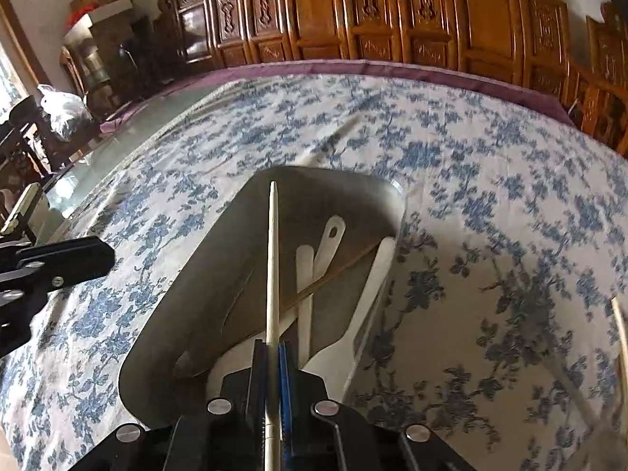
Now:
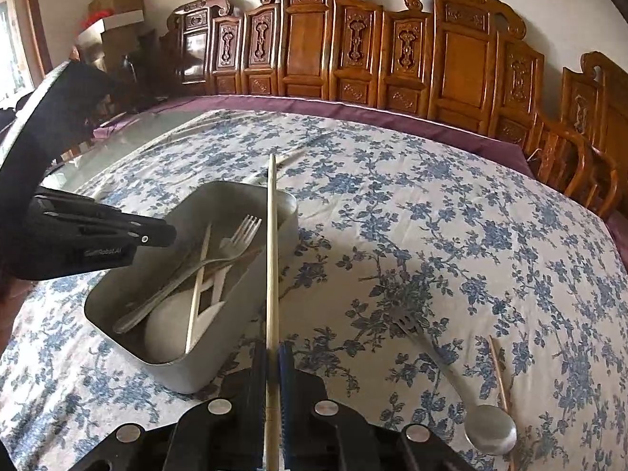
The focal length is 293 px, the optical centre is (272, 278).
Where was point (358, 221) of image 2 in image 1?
[456, 205]
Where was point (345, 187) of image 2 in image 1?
[425, 159]
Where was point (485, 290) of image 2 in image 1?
[595, 287]
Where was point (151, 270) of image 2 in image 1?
[204, 307]
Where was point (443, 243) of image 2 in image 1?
[548, 230]
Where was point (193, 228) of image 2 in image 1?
[256, 235]
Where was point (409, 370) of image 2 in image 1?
[545, 405]
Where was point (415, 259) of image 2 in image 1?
[530, 254]
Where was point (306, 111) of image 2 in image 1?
[335, 72]
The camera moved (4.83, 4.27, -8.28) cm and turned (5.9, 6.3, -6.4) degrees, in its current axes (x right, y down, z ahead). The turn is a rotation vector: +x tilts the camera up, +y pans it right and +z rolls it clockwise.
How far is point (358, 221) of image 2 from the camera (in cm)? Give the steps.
Match in image 1: (456, 205)
Lens distortion: too large to triangulate
Depth: about 33.2 cm
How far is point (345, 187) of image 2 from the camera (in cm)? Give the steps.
Match in image 1: (425, 159)
Lens distortion: too large to triangulate
Depth: about 38.3 cm
